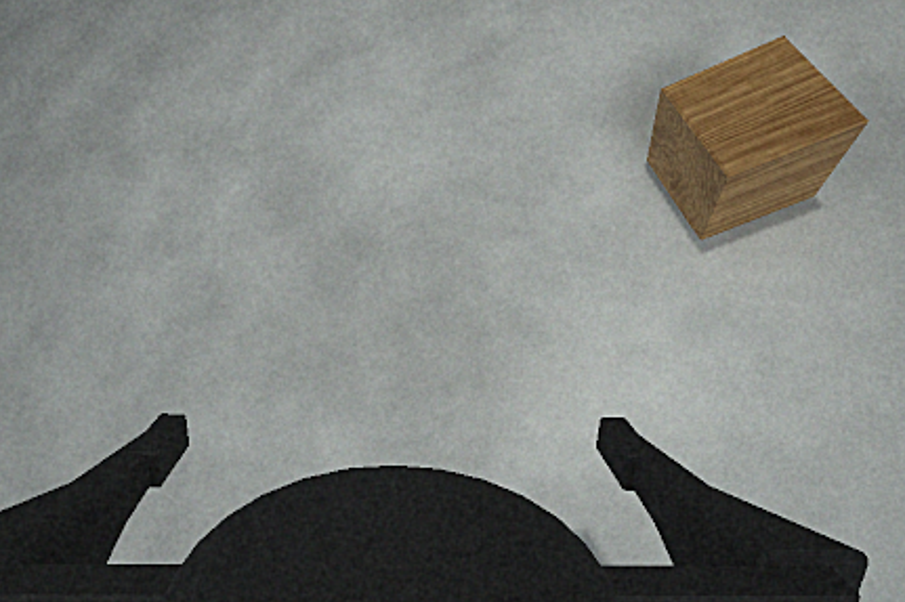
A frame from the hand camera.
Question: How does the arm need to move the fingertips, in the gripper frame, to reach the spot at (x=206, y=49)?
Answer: 14.2 centimeters left, 13.2 centimeters up and 32.1 centimeters forward

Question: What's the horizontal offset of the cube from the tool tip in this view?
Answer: 13.0 centimeters right

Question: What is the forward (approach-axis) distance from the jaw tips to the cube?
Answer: 8.6 centimeters

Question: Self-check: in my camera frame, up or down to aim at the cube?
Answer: Up

